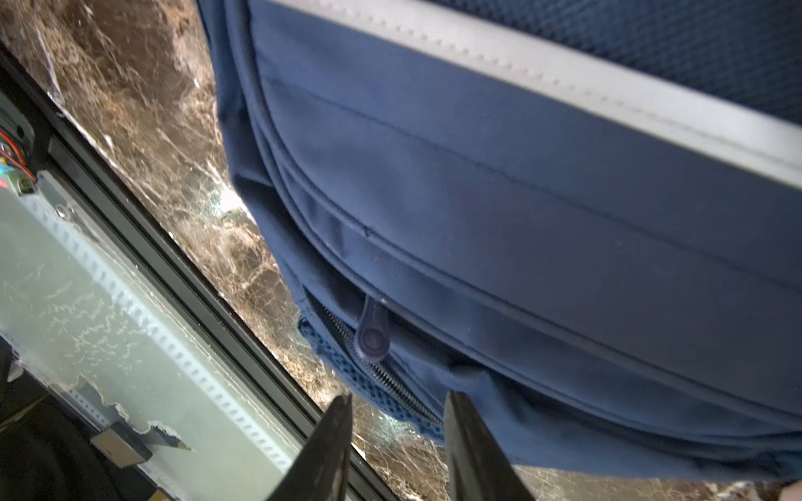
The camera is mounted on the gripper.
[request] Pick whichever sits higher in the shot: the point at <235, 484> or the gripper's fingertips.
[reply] The gripper's fingertips.
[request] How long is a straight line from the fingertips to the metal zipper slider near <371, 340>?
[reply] 2.5 centimetres.
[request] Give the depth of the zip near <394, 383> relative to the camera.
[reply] 13.4 centimetres.
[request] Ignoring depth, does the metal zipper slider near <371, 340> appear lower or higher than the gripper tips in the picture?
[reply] Higher.
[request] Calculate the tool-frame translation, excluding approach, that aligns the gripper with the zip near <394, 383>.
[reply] 0.3 centimetres left and 2.5 centimetres down.
